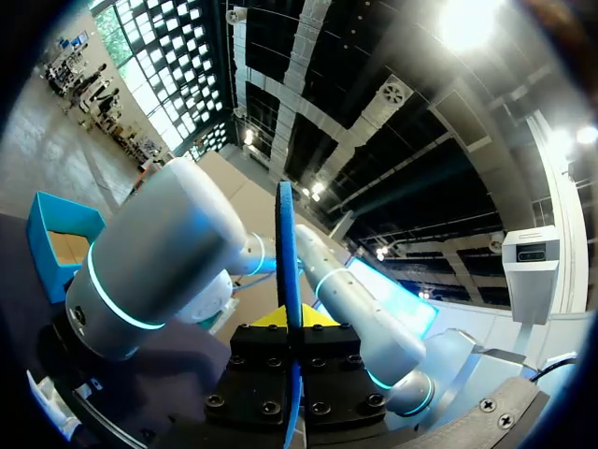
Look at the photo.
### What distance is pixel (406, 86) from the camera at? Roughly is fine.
Approx. 334 cm.

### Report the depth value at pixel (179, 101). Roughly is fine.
Approx. 604 cm.

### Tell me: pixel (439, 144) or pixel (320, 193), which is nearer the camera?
Pixel (439, 144).

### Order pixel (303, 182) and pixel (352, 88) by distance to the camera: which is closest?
Pixel (352, 88).

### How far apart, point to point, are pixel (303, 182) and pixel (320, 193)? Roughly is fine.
Approx. 107 cm.

